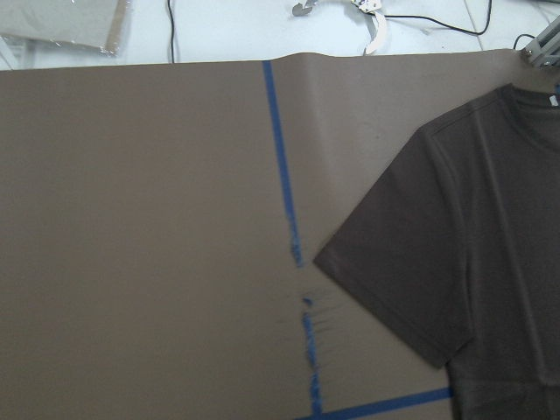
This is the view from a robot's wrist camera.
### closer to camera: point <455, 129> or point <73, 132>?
point <73, 132>

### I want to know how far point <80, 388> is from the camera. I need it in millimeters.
around 363 millimetres

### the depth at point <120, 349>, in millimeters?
around 378 millimetres

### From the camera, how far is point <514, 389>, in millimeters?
around 421 millimetres

